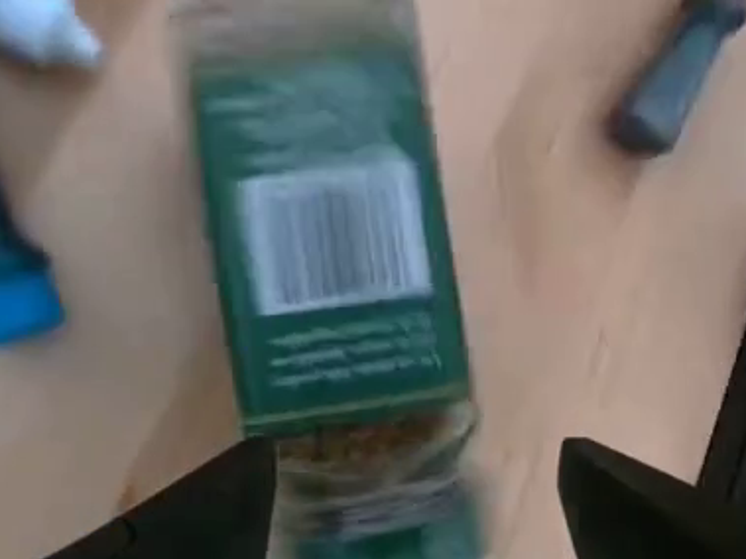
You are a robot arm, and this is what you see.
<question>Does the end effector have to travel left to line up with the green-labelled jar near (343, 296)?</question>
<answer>Yes</answer>
